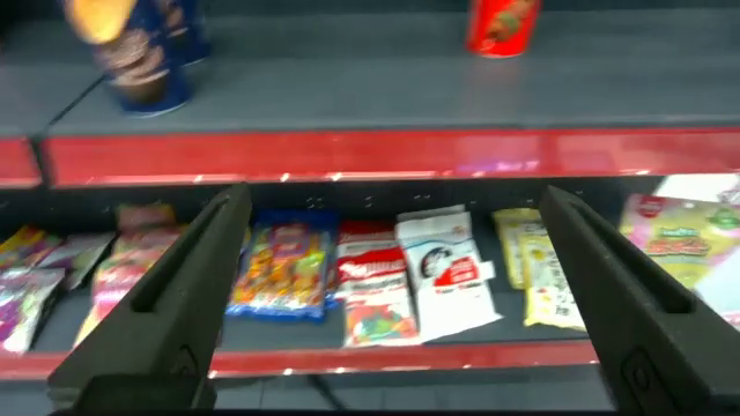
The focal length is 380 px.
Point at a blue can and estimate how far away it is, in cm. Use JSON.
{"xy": [119, 24], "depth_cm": 28.0}
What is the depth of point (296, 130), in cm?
30.9
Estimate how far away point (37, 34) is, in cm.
48.4
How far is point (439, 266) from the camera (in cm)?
66.4
